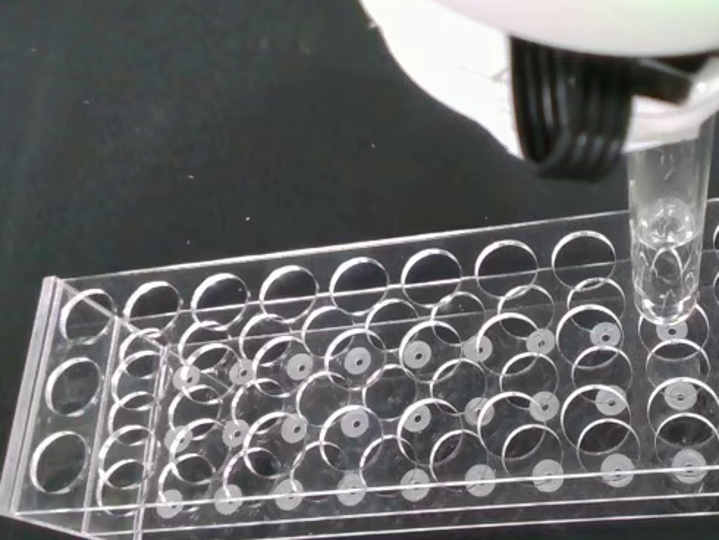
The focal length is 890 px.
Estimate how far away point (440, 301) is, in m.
0.346
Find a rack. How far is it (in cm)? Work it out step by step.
Position in the image: (439, 392)
Opposite edges: (399, 238), (435, 528)
Size in the image = sqrt((435 - 399)^2 + (528 - 238)^2) = 292 px
Real size ≈ 11.2 cm
Distance from the camera = focal length * real size / size in the image = 890 * 11.2 / 292 = 34.1 cm
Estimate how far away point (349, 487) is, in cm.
32.2
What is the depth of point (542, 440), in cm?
31.4
